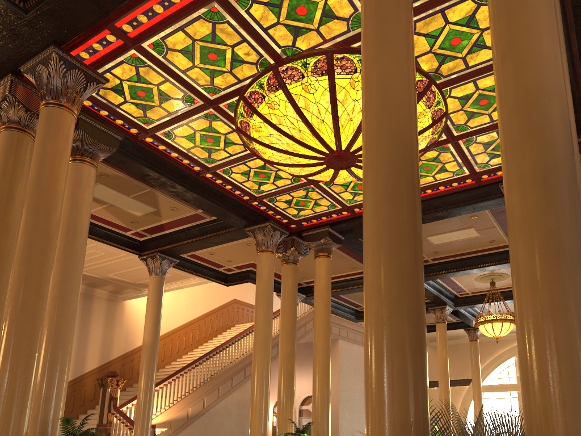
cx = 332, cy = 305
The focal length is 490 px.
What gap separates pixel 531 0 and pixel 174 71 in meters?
4.67

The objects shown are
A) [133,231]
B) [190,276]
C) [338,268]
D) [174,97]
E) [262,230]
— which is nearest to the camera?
[174,97]

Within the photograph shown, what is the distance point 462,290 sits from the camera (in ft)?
51.4

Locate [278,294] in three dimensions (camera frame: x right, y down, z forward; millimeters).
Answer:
(-1513, -325, 14574)

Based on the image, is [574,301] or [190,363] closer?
[574,301]

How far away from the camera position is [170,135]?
7302 millimetres

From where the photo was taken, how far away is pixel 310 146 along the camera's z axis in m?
6.65

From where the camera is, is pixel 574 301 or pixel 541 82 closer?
pixel 574 301

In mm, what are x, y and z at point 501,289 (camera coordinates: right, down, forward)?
(5438, -509, 15570)

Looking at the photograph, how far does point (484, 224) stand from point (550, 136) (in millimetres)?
8526

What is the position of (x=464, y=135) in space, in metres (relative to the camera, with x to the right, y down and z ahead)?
(1.97, -2.52, 7.32)

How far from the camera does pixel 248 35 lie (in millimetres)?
5438

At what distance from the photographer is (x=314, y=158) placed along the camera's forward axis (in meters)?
6.87

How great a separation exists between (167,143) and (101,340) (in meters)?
10.0

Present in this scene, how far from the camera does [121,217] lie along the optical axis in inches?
398

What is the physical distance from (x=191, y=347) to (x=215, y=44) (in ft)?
47.5

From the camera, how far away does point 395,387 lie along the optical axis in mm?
2551

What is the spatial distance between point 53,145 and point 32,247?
45.5 inches

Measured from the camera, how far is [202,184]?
338 inches

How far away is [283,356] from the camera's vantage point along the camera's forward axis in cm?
992

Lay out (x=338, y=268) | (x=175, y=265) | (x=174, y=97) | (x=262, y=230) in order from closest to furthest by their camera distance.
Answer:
(x=174, y=97), (x=262, y=230), (x=175, y=265), (x=338, y=268)

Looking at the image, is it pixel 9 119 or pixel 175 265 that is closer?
pixel 9 119

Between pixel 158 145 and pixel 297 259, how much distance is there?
12.5 feet
